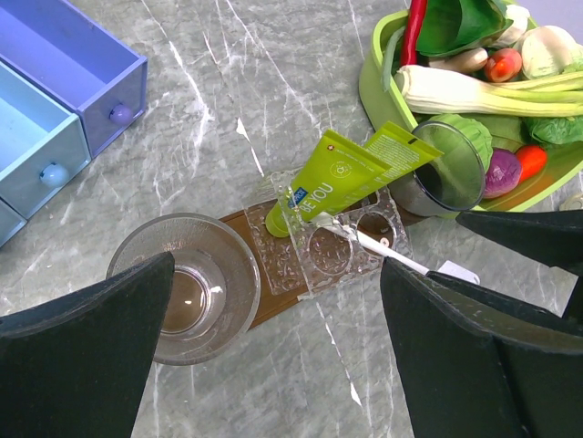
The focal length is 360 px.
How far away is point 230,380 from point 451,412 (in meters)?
0.27

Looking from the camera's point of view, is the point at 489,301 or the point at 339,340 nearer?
the point at 489,301

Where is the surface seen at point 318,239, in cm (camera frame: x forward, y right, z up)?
(26.8, 2.1, -1.4)

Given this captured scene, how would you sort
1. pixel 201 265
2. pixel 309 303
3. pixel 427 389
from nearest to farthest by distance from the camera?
pixel 427 389, pixel 201 265, pixel 309 303

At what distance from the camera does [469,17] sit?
39.6cm

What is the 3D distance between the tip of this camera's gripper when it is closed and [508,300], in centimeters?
12.1

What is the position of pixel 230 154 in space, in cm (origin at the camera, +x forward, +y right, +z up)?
(37.9, -6.3, 7.1)

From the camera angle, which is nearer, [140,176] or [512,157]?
[140,176]

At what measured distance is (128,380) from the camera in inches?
4.32

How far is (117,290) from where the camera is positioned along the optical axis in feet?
0.34

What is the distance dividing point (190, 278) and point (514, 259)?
0.44m

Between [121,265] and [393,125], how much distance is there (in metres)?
0.18

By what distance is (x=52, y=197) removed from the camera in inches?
12.00

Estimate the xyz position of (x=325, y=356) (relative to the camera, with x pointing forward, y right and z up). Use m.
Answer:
(0.354, 0.035, -0.134)

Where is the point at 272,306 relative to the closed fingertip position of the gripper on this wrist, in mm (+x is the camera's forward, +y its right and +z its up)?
(172, -10, -58)

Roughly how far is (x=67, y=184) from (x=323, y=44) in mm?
357

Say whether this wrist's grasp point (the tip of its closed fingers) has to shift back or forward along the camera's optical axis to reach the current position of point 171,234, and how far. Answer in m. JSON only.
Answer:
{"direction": "forward", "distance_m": 0.068}

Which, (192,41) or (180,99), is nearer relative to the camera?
(180,99)

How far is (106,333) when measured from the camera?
96mm

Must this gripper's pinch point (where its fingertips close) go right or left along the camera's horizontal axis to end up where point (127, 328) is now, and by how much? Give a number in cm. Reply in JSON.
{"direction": "left", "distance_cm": 4.4}

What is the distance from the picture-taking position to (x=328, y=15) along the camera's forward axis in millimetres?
496

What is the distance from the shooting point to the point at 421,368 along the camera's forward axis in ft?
0.34

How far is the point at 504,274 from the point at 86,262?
495mm

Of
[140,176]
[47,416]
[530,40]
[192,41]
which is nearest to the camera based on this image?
[47,416]

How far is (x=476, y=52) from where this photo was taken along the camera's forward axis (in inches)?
17.30

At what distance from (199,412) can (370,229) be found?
0.691 feet

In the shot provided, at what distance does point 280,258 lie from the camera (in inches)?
13.23
